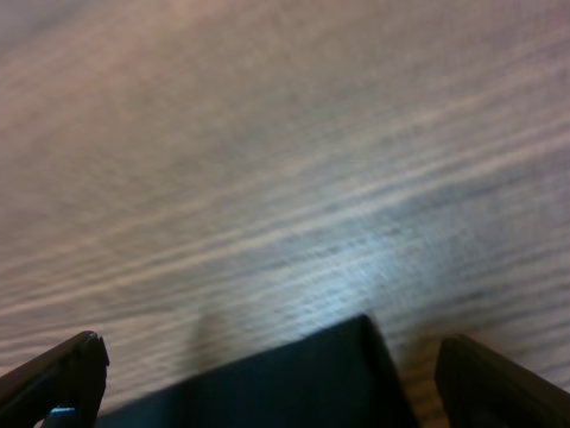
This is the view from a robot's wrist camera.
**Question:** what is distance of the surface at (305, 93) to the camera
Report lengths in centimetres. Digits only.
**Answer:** 15.4

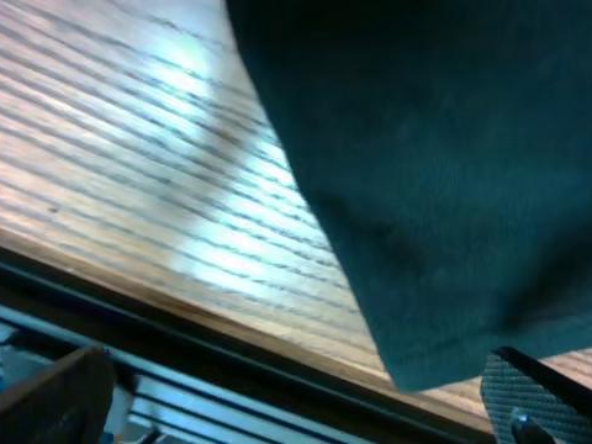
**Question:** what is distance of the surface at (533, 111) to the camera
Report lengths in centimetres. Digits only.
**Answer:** 7.5

